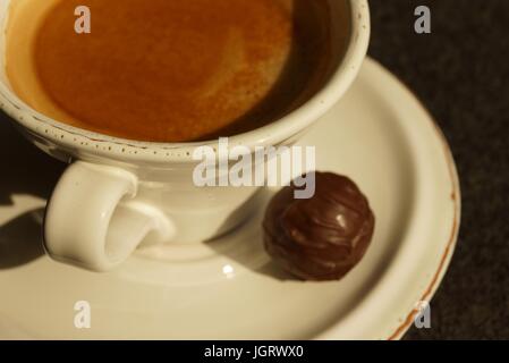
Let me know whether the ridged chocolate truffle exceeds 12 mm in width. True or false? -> True
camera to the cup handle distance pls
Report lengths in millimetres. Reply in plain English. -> I'd estimate 206 mm.
